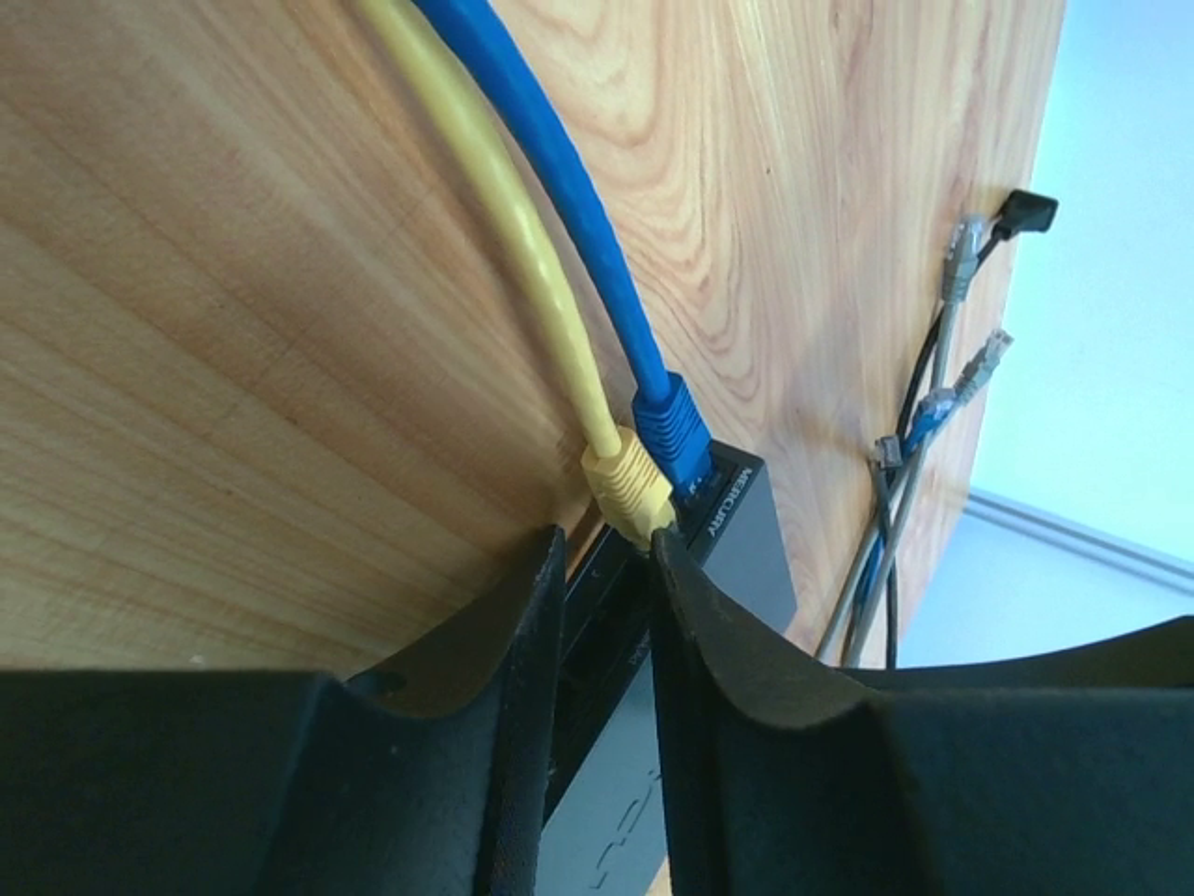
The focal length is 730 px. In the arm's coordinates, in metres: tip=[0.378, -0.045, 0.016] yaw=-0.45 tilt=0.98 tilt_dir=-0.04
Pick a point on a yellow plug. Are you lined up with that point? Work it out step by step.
Yellow plug: pixel (631, 493)
Going straight down, the gripper lands at: (566, 536)
Gap right in the image ≈ 0.002 m
Gap up in the image ≈ 0.015 m
Image right, in the arm's axes = (cos(yaw), sin(yaw)) = (cos(-0.45), sin(-0.45)) = (0.900, -0.435)
Image up, in the arm's axes = (-sin(yaw), cos(yaw)) = (0.435, 0.900)
Move = gap right × image right + gap up × image up = 0.002 × (0.900, -0.435) + 0.015 × (0.435, 0.900) = (0.008, 0.013) m
New position = tip + move = (0.378, -0.045) + (0.008, 0.013) = (0.386, -0.032) m
Length of the move = √(0.008² + 0.013²) = 0.015 m
Lined up (within 0.02 m)? 0.015 < 0.02, so yes
